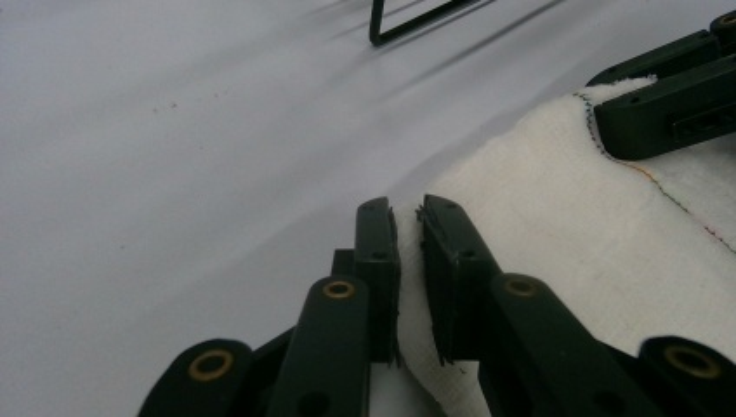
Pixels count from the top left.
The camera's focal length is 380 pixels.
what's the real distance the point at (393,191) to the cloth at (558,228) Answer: 5.2 cm
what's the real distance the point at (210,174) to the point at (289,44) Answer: 6.9 cm
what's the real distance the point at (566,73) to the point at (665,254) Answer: 10.6 cm
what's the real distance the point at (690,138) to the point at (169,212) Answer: 16.4 cm
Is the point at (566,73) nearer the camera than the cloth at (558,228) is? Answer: no
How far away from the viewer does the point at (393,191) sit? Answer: 12.8 cm
